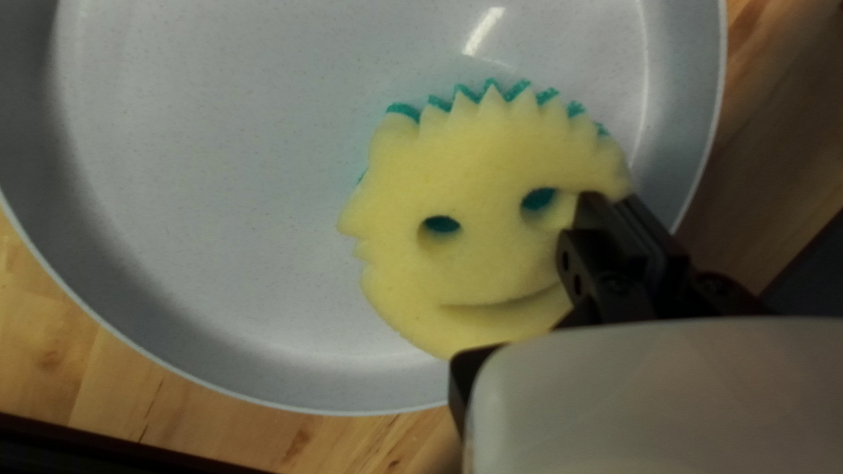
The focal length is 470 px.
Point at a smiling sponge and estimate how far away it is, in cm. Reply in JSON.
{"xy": [475, 210], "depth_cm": 15.2}
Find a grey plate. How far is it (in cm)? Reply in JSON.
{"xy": [220, 158], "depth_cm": 17.6}
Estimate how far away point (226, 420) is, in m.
0.242
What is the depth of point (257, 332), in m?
0.214
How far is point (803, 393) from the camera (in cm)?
6.6
